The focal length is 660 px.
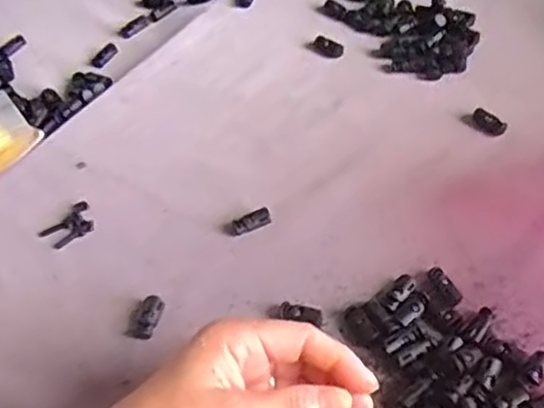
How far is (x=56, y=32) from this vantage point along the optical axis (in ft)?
2.408

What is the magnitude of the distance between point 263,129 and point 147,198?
10.6cm

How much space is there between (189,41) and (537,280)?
38.8 cm

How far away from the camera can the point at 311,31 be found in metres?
0.614

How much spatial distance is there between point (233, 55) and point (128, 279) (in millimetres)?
240

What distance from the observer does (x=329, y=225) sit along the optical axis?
0.470 meters

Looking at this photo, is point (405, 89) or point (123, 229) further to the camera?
point (405, 89)

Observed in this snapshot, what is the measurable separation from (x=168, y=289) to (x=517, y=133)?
0.291 m

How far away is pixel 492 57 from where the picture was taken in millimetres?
560

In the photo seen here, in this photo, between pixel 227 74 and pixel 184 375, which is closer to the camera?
pixel 184 375

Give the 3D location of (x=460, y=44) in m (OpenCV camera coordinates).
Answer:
(0.164, -0.139, 0.568)

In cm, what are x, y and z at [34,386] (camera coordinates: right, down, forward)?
(-15.0, 11.6, 43.5)

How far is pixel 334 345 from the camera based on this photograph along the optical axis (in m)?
0.334

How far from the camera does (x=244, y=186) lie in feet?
1.635

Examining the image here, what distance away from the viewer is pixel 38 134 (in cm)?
57.4

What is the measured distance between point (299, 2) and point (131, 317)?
35.7 cm

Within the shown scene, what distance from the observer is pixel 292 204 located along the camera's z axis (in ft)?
1.594

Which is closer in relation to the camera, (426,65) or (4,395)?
(4,395)

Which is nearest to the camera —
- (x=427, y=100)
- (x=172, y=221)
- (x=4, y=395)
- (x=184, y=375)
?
(x=184, y=375)

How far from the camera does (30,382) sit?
0.437 meters

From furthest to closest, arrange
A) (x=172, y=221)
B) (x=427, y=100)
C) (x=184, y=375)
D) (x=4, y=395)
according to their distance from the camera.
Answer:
(x=427, y=100)
(x=172, y=221)
(x=4, y=395)
(x=184, y=375)

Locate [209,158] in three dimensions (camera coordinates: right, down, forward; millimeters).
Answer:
(-48, -36, 525)

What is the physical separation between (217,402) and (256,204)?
0.677 feet
